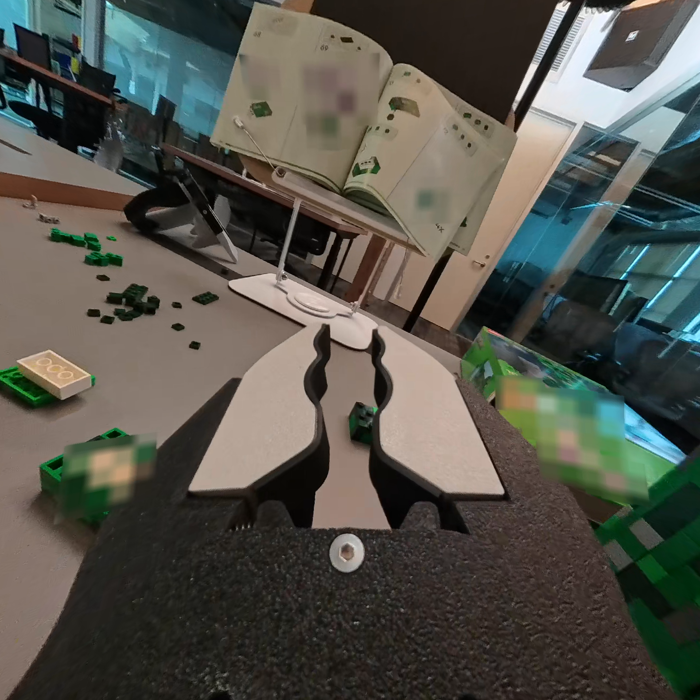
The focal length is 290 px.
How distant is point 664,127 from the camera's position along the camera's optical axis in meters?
2.559

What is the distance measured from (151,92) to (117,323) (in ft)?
18.742

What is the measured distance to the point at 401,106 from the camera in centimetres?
35.6

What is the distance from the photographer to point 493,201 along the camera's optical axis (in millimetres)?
3287

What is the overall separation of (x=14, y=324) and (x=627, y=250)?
5159 millimetres

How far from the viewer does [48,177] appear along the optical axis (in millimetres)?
435

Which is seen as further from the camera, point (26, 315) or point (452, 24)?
point (452, 24)

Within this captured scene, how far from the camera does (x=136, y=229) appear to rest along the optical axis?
47.9 centimetres

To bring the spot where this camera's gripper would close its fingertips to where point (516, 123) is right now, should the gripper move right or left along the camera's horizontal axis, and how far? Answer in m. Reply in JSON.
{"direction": "right", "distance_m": 0.702}

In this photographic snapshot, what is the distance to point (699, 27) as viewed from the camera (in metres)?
2.152

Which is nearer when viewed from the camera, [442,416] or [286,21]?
[442,416]

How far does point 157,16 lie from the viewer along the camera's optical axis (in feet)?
12.054

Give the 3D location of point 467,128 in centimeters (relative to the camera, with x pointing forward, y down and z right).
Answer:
(39.1, -29.4, 15.7)

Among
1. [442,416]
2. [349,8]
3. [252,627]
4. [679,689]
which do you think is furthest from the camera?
[349,8]

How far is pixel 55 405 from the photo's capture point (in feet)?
0.559

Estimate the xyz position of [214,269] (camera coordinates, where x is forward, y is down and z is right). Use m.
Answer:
(0.463, -0.127, -0.214)

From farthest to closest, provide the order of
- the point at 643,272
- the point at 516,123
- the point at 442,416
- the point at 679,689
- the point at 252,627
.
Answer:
the point at 643,272 > the point at 516,123 > the point at 679,689 > the point at 442,416 > the point at 252,627

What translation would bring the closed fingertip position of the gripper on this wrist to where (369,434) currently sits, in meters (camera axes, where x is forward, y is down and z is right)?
(0.100, 0.080, 0.016)

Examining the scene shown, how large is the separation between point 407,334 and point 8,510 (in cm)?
52.9

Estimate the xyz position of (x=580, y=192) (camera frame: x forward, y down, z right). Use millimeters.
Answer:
(3062, -1640, 2408)

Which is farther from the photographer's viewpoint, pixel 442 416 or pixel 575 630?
pixel 442 416

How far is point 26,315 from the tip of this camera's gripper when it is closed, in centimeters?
25.7

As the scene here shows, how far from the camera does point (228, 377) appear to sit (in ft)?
0.829

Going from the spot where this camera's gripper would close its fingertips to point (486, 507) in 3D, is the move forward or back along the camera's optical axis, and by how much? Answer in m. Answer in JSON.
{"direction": "back", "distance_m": 0.083}

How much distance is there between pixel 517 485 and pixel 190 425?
0.080m

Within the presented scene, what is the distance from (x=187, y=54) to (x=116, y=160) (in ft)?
8.186

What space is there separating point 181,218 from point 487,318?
379.8cm
